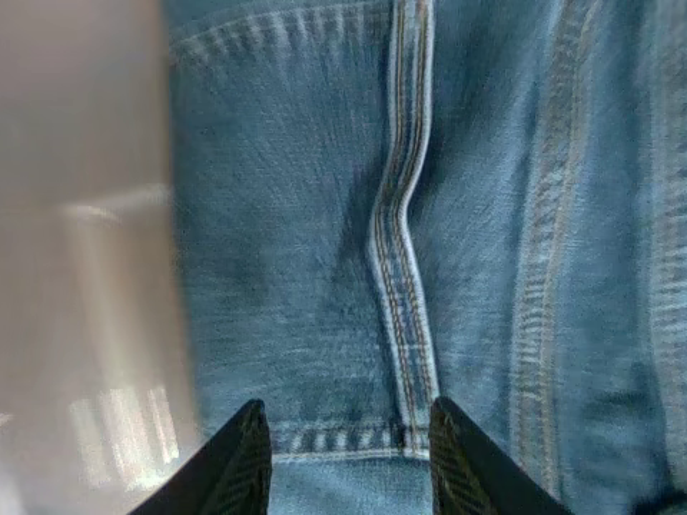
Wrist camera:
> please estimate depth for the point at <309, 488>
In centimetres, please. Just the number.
22.1
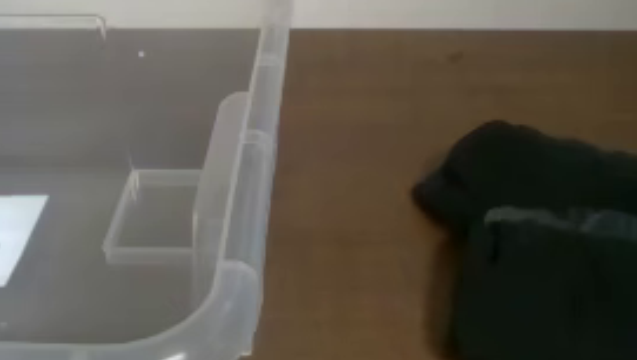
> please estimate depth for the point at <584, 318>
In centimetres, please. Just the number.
31.4
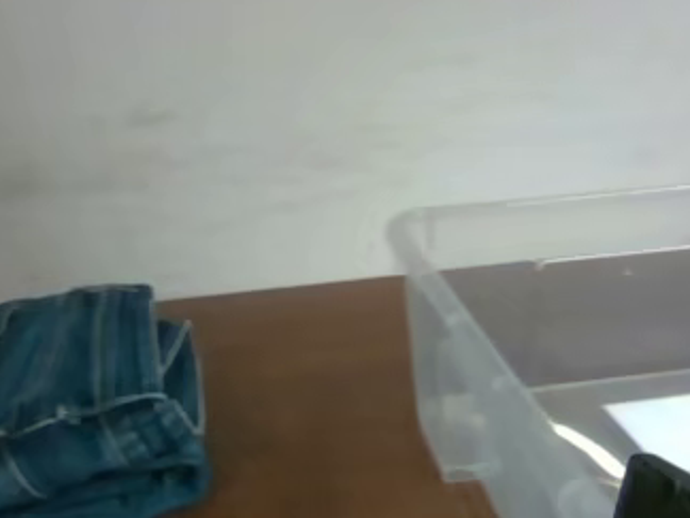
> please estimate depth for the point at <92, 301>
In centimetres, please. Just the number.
49.7
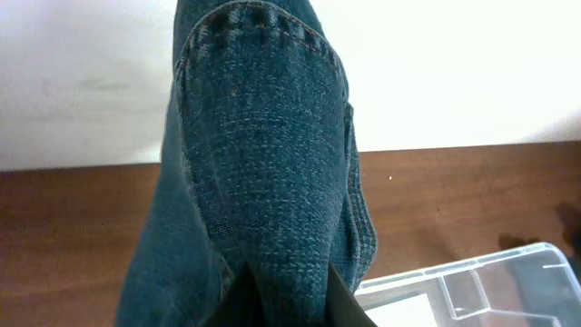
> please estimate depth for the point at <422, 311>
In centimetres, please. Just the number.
44.3
